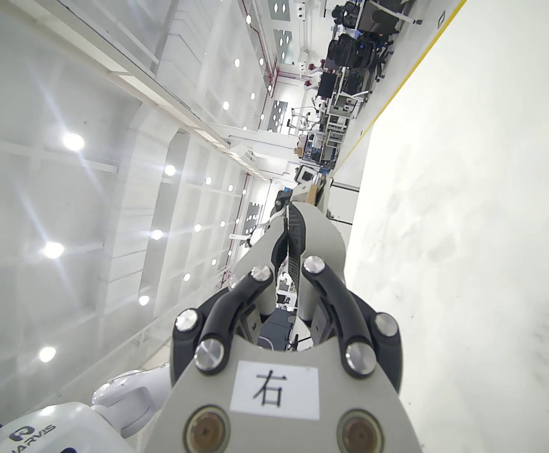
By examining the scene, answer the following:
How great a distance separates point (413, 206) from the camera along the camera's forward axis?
11.56 inches

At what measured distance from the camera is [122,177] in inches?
134.87

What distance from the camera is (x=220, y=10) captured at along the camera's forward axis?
4.187 meters

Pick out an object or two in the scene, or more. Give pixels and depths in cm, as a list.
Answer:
- tan padlock (314, 193): 23.8 cm

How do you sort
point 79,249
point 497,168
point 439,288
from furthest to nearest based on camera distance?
1. point 79,249
2. point 439,288
3. point 497,168

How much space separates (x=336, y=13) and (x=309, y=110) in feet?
9.685

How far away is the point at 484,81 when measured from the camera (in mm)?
191

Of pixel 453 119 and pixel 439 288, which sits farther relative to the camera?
pixel 453 119

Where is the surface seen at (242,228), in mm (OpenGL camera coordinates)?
(-1079, -491, -6958)

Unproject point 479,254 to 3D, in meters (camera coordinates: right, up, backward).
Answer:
(0.175, -0.035, -0.164)

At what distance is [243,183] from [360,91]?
423.4 cm

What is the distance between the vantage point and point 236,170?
6802 mm

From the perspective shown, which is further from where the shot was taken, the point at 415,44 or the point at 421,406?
the point at 415,44

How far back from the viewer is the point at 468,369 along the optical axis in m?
0.143

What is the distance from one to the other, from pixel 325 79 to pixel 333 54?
2.700 ft

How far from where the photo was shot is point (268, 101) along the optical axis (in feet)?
21.655

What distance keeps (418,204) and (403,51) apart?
11.679ft

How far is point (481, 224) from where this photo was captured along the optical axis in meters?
0.169
